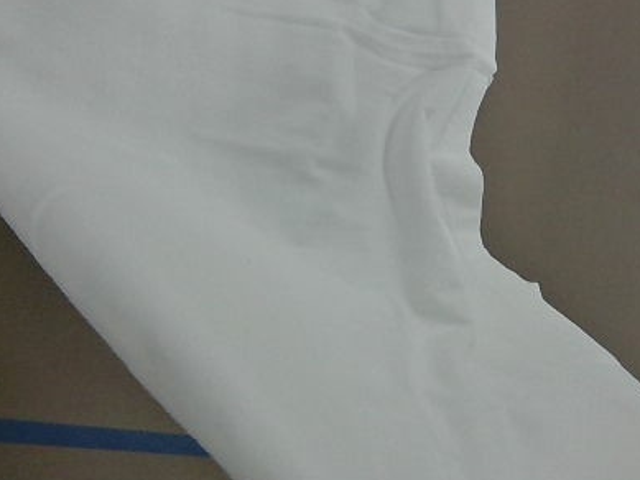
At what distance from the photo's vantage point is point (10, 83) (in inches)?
12.76

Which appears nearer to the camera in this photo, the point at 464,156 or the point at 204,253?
the point at 204,253

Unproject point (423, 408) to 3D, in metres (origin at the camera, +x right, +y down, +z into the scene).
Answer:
(0.054, 0.087, 0.395)

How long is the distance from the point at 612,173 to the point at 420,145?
0.680 ft

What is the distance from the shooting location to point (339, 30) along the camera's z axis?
16.18 inches

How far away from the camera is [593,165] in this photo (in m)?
0.545

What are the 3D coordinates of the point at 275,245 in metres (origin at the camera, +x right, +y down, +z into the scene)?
(-0.022, 0.003, 0.378)

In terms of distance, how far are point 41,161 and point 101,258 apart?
4.7 cm

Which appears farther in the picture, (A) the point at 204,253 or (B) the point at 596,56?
(B) the point at 596,56

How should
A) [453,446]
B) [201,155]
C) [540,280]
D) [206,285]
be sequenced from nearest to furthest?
[206,285] < [201,155] < [453,446] < [540,280]

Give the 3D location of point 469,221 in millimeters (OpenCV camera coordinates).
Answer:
(88, -11, 447)

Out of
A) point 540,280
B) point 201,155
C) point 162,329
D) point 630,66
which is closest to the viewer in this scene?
point 162,329

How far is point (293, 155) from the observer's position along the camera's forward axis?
391 millimetres

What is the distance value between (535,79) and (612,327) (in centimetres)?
19.6

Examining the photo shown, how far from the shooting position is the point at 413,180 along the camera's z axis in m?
0.422

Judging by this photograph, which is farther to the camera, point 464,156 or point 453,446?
point 464,156

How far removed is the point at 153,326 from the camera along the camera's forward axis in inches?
12.43

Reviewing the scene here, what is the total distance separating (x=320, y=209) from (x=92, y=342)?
12.7 cm

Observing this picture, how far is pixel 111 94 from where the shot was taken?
347 mm

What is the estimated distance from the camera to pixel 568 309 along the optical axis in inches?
20.96

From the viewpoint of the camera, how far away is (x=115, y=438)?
0.361 metres

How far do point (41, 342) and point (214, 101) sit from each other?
0.448 feet

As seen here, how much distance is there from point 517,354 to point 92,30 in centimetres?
28.2
